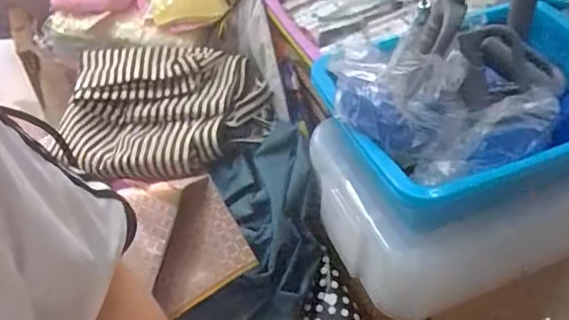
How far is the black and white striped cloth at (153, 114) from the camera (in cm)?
106.7
